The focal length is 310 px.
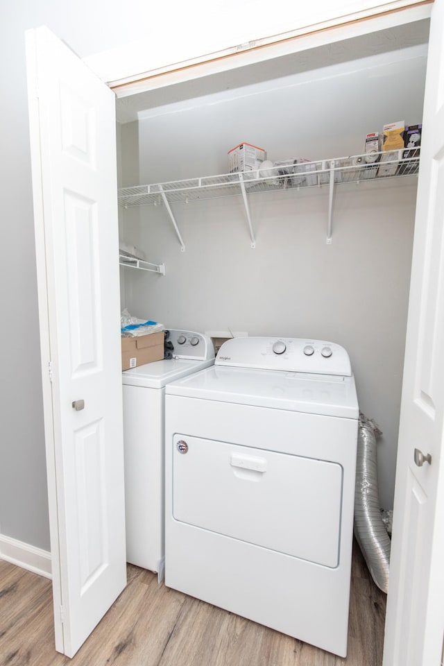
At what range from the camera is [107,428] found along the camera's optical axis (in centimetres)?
124

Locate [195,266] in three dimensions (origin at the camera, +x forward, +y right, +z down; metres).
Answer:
(2.10, -0.18, -0.46)

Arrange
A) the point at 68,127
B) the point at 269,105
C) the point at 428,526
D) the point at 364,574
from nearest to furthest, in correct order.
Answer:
the point at 428,526, the point at 68,127, the point at 364,574, the point at 269,105

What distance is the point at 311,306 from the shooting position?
6.04 ft

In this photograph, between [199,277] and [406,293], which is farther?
[199,277]

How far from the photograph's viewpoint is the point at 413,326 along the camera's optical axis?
0.83 metres

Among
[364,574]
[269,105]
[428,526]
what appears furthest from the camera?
[269,105]

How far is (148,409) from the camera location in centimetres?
137

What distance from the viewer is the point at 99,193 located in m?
1.14

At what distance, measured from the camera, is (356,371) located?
176 centimetres

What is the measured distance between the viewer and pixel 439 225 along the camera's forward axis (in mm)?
698

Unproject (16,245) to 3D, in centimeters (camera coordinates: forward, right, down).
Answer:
(133, -89, -38)

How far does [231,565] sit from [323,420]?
2.42 ft

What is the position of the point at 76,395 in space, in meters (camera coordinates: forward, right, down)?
(1.07, -0.50, 0.22)

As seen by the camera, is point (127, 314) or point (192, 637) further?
point (127, 314)

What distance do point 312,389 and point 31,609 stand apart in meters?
1.52

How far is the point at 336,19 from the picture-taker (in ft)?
2.89

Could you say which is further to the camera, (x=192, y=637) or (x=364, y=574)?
(x=364, y=574)

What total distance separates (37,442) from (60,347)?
0.68m

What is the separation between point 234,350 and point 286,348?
30cm

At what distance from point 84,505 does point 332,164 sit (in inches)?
71.4

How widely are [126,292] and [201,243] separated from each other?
0.69 m

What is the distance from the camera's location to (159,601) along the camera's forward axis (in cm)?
135
